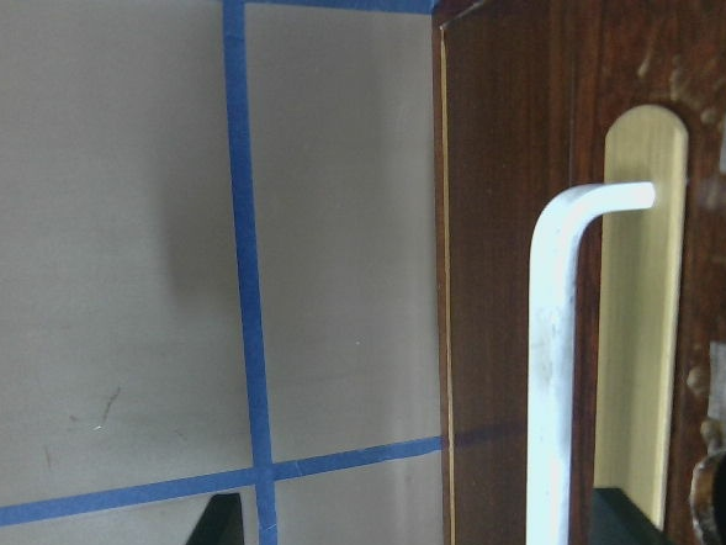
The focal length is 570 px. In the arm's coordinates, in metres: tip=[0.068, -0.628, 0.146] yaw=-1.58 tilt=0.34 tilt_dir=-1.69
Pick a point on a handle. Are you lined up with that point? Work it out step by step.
Handle: at (560, 227)
Where the gripper would land: (296, 365)
Gap right in the image ≈ 0.039 m
Gap up in the image ≈ 0.075 m
Image right, in the arm's axes = (cos(yaw), sin(yaw)) = (cos(-1.58), sin(-1.58)) = (-0.009, -1.000)
Image up, in the arm's axes = (-sin(yaw), cos(yaw)) = (1.000, -0.009)
Move = gap right · image right + gap up · image up = 0.039 · (-0.009, -1.000) + 0.075 · (1.000, -0.009) = (0.075, -0.040) m
Goal = tip + move = (0.068, -0.628) + (0.075, -0.040) = (0.143, -0.668) m
Length of the move = √(0.075² + (-0.040)²) = 0.085 m
Lined up (within 0.02 m)? 0.085 ≥ 0.02, so no
